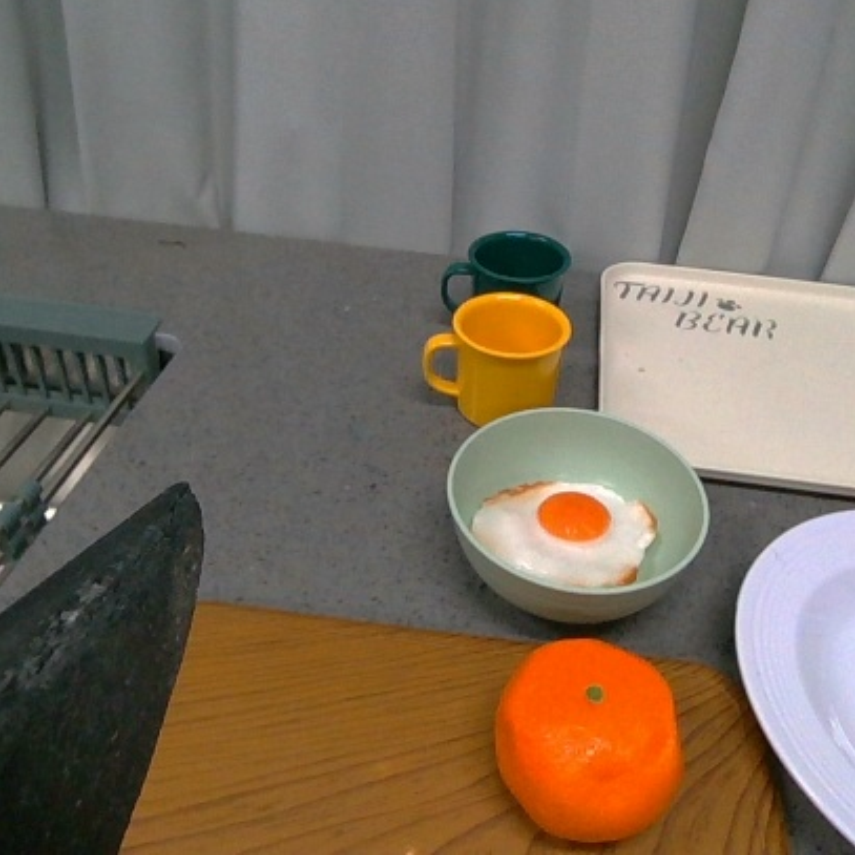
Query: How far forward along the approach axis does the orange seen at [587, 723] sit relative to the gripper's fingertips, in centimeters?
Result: 12.4 cm.
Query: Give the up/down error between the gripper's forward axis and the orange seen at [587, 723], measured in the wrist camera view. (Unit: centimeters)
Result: Down: 20.6 cm.
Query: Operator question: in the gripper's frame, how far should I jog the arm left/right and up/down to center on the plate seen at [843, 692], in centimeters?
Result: Right: 17.0 cm, down: 26.9 cm.
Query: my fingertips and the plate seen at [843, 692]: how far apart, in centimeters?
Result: 36.9 cm.
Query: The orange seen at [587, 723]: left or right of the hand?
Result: Right.
